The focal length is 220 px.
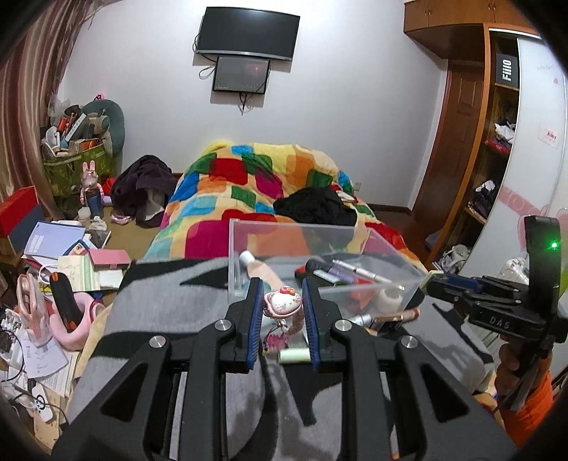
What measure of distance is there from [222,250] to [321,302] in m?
0.41

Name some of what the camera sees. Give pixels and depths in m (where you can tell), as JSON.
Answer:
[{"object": "colourful patchwork duvet", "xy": [249, 184], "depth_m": 0.834}, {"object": "bin", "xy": [234, 248]}, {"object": "wardrobe", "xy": [497, 160]}, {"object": "grey blanket", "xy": [170, 309], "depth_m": 0.228}, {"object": "pink cat charm", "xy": [280, 306], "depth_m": 0.108}]

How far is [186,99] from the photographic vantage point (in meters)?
1.34

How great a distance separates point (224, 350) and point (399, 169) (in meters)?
2.52

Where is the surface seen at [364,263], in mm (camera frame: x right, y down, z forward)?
(154, 67, 397)

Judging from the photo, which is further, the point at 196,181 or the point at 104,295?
the point at 196,181

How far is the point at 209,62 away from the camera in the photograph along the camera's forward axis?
1.22m

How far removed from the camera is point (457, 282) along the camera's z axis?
178mm

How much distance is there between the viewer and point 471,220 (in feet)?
3.93

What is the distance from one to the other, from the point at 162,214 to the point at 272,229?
707mm

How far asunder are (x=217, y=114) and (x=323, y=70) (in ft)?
3.10

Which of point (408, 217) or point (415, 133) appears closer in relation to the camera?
point (415, 133)

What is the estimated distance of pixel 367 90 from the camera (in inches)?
61.87

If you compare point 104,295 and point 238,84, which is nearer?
point 104,295

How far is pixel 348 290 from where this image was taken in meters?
0.22

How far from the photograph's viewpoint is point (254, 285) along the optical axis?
0.355 feet

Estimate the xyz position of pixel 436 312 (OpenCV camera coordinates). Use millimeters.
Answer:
(265, 145, 290)

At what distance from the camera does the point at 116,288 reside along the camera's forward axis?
19.23 inches
